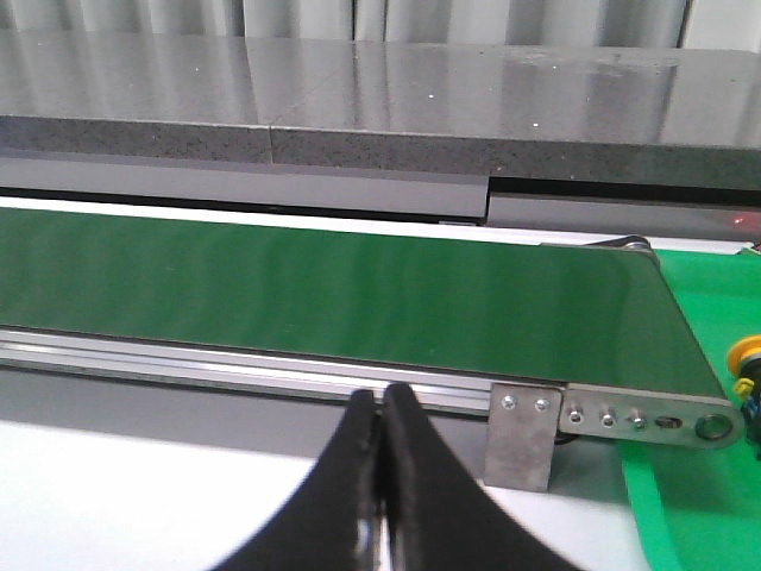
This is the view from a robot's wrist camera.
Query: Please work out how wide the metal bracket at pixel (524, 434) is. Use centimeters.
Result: Somewhere near 3.3 cm.
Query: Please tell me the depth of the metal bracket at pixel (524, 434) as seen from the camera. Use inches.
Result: Its depth is about 11.7 in.
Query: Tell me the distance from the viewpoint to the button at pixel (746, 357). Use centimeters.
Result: Roughly 37.3 cm.
